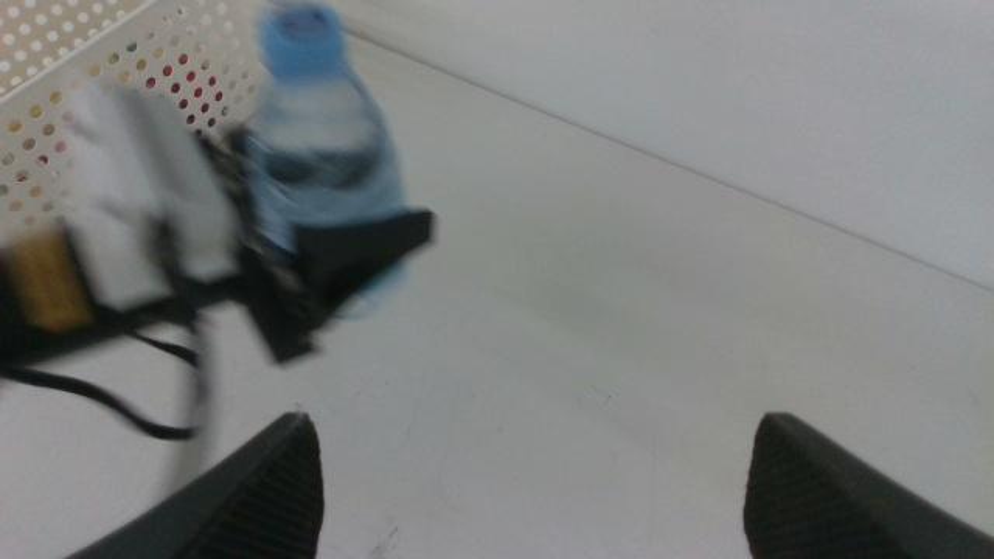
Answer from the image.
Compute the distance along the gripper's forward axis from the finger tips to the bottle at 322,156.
The axial distance from the jaws to the bottle at 322,156 is 0.186 m.
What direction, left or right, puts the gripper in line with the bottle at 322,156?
To reach the bottle at 322,156, the hand has to go left.
